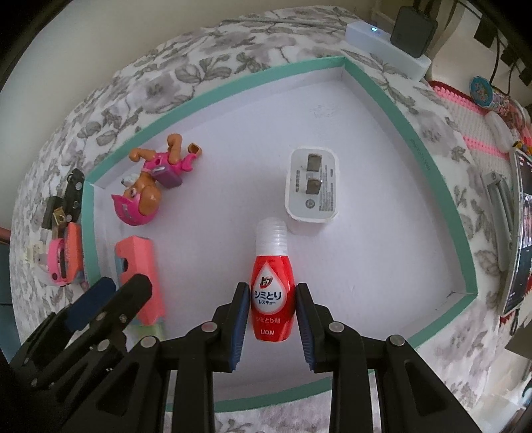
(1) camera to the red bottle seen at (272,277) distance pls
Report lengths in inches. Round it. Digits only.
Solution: 4
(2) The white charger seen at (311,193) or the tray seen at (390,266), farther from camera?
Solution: tray
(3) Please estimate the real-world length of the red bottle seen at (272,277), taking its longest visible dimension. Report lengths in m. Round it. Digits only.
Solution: 0.07
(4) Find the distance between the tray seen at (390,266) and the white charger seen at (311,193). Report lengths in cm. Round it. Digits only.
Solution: 8
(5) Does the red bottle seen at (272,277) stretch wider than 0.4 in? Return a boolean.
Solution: True
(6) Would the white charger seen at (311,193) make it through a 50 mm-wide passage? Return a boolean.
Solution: True
